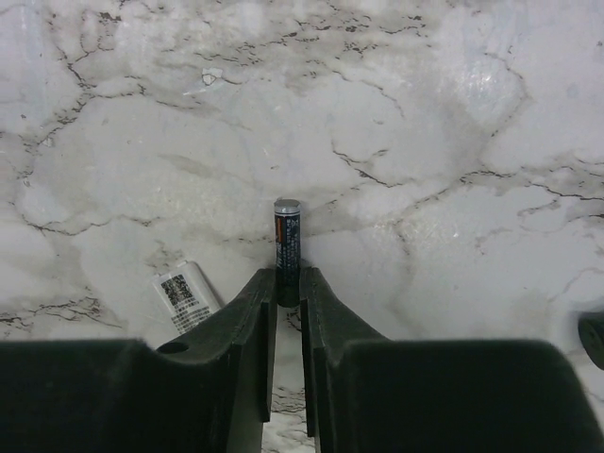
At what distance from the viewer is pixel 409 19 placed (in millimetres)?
121

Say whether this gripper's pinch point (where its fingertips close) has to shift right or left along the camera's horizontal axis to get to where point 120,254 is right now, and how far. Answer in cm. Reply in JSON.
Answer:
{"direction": "left", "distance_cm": 6.9}

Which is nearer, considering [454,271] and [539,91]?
[539,91]

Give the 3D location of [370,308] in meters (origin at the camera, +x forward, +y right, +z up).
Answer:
(0.157, 0.028, -0.034)

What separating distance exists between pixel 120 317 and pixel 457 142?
0.509 ft

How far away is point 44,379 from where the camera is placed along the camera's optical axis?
0.104ft

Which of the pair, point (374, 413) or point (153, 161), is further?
point (153, 161)

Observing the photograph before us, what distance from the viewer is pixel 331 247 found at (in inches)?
5.83

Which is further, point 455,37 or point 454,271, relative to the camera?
point 454,271

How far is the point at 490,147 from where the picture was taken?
0.440 ft

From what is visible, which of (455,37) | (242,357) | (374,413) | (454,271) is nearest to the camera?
(374,413)

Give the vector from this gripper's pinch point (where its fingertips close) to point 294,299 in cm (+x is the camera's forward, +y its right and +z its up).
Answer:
(0.3, 0.2, -0.9)

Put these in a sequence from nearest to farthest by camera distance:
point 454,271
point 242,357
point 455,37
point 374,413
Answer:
point 374,413
point 242,357
point 455,37
point 454,271

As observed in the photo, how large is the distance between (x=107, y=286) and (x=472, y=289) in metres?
0.153

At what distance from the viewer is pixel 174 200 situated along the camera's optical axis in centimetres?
14.3

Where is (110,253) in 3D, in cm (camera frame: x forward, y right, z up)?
(15.1, -7.9, -1.0)

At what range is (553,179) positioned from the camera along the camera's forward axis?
0.451ft

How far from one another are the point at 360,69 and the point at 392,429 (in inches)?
4.76

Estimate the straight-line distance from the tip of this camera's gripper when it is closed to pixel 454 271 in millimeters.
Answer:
67

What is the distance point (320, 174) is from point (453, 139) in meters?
0.050

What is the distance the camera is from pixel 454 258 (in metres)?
0.148

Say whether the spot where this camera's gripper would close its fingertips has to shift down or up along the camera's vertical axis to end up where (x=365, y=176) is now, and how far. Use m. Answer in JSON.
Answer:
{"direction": "up", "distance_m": 0.039}

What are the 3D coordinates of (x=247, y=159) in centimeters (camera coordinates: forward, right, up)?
(13.7, -2.1, 2.6)

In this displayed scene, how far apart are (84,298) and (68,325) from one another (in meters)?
0.017

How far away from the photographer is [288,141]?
0.443 feet

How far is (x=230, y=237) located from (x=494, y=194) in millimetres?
103

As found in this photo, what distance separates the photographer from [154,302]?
15.8 cm
